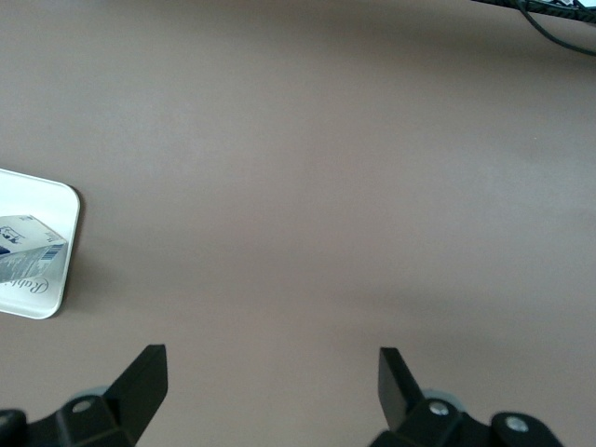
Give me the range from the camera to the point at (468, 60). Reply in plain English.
Roughly 55.5cm.
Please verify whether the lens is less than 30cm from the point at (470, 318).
no
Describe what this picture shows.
Two black gripper fingers reach in from the bottom over a plain beige-grey surface, with a tray holding a printed carton partly visible at the left and a dark cable in the top right corner.
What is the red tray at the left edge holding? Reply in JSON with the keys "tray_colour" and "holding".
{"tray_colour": "white, not red", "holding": "a small box or carton with printing on it"}
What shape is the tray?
Seems rectangular, with rounded corners
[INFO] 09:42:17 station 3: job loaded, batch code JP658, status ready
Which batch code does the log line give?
JP658
